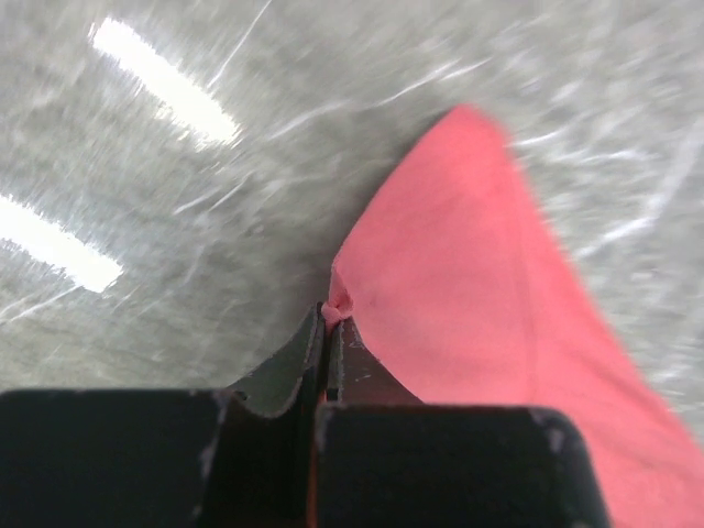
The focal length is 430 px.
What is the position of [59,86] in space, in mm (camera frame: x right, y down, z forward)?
(-118, -73, 173)

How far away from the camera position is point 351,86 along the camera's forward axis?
21.5 centimetres

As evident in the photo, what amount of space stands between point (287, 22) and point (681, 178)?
303mm

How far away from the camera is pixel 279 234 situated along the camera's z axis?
0.22 m

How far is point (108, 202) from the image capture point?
0.19m

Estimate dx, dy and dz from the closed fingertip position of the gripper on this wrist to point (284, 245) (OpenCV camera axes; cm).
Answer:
(-2.8, -2.8, 7.1)

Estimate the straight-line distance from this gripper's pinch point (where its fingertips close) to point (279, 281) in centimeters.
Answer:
8.1

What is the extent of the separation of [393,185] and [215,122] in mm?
95

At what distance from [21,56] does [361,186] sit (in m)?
0.15

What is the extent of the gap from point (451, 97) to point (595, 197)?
13.2 centimetres

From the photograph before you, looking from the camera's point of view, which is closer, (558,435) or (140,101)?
(558,435)

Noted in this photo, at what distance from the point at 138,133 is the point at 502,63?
19.6 centimetres

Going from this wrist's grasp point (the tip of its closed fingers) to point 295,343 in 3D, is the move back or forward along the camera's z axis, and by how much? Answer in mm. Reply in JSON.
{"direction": "back", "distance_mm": 42}

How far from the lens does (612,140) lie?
28.4 cm

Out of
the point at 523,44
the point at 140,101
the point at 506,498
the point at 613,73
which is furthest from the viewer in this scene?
the point at 613,73

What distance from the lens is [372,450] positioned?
0.102 feet

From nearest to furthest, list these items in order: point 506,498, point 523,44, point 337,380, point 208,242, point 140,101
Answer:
point 506,498 < point 337,380 < point 140,101 < point 208,242 < point 523,44

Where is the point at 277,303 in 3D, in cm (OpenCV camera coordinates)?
(-3.8, 1.9, 22.6)

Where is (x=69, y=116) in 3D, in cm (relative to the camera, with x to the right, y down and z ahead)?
(-11.6, -6.2, 17.6)

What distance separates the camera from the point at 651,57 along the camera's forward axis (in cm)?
28.0

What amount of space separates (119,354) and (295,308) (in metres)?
0.09

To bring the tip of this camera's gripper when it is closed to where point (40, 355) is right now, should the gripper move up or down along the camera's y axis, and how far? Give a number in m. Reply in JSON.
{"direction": "down", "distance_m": 0.023}

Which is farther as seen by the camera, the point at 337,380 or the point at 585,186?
the point at 585,186

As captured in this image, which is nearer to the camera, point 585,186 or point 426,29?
point 426,29

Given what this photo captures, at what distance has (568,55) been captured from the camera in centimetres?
25.6

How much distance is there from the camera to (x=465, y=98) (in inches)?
9.40

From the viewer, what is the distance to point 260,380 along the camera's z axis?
8.5 cm
